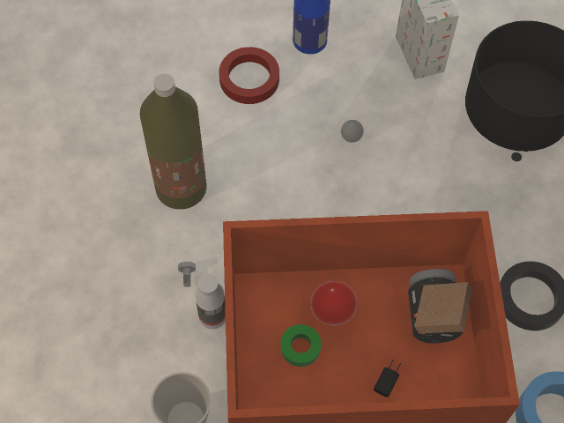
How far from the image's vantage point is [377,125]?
1.786 meters

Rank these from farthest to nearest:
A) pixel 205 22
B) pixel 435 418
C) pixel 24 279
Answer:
1. pixel 205 22
2. pixel 24 279
3. pixel 435 418

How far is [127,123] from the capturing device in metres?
1.783

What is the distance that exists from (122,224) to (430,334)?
0.544 metres

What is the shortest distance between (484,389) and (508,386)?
0.501 ft

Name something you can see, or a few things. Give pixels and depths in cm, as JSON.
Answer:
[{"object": "bottle", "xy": [174, 144], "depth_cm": 151.8}]

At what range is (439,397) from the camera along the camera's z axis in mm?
1554

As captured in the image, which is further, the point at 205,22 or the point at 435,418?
the point at 205,22

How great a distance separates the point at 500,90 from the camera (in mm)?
1819

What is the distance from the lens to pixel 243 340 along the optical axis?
1594 millimetres

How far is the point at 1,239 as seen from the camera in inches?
65.96

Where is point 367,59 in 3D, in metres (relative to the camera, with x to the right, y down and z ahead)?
(0.157, -0.280, 1.853)

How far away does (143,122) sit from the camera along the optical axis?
1507 mm

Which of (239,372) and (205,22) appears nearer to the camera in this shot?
(239,372)

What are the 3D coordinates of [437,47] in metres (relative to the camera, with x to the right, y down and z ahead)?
(0.272, -0.288, 1.761)

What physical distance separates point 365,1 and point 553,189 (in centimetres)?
51.2

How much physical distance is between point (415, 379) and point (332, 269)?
225 millimetres

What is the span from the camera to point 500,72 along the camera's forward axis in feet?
6.027
